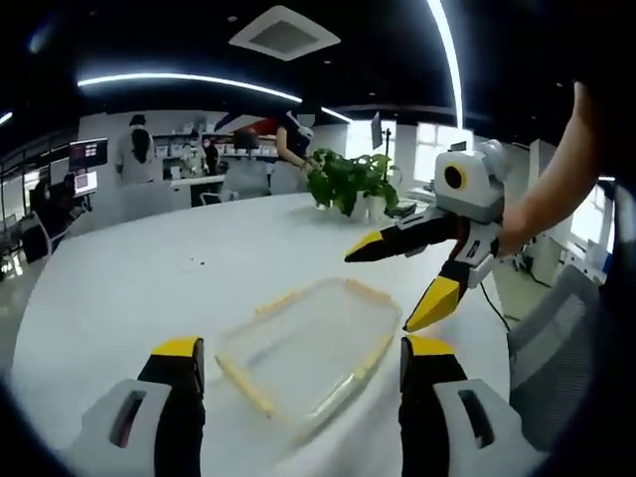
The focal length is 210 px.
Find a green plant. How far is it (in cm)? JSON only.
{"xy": [339, 178], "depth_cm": 70.8}
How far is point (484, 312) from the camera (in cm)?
28.4
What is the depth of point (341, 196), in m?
0.744
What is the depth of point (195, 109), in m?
3.664
